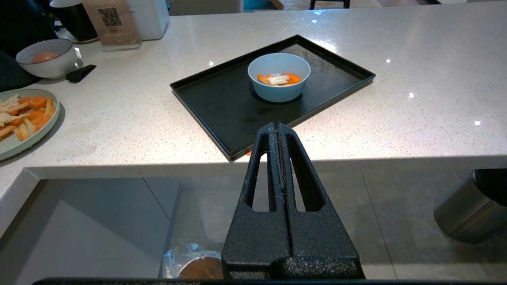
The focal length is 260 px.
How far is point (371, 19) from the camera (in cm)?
76.0
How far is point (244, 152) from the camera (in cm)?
42.8
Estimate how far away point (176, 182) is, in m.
1.189
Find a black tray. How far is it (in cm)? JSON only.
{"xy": [215, 93], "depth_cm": 54.0}
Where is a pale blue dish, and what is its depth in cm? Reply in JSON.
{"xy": [273, 63], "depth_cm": 55.6}
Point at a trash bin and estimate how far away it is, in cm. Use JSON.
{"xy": [470, 208], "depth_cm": 102.0}
